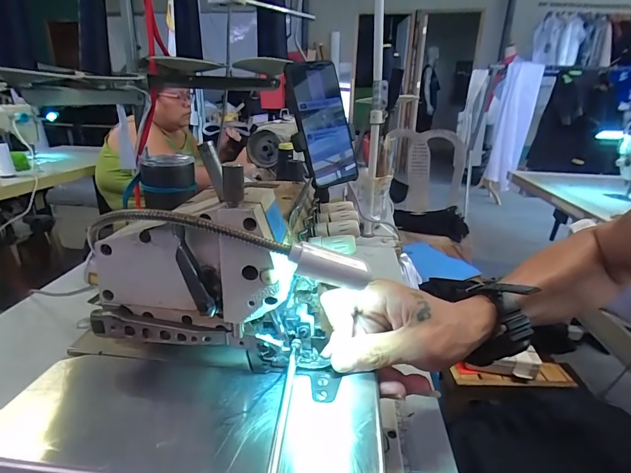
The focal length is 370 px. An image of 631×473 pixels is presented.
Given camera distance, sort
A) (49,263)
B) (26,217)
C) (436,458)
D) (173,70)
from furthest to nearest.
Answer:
(49,263) → (26,217) → (173,70) → (436,458)

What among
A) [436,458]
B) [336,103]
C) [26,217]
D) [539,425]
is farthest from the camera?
[26,217]

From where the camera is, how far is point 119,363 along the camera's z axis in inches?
10.02

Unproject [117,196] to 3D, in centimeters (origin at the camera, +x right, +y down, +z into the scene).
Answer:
(-74.7, -15.1, 137.7)

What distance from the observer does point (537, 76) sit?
230.2cm

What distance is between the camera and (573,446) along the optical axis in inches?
25.29

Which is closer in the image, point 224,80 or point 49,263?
point 224,80

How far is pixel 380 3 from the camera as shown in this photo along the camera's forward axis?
679mm

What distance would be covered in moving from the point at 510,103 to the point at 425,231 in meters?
1.21

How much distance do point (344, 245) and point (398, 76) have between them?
1.774 feet

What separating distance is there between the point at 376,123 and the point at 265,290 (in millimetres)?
581

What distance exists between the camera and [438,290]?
3.375 ft

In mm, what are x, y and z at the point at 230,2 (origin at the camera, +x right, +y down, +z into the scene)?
(-89, -245, 382)

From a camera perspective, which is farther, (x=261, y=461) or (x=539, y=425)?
(x=539, y=425)

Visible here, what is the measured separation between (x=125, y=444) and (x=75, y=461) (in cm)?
2.3

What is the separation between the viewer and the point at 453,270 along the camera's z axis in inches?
57.08

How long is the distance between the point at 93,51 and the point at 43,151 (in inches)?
52.91

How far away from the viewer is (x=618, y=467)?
60.1 centimetres

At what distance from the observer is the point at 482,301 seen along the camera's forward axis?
0.30 m

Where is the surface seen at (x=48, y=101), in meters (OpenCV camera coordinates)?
(-0.312, -0.158, 0.427)

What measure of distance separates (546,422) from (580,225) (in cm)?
59.3

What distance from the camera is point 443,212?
193.0cm

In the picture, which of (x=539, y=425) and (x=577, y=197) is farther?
(x=577, y=197)
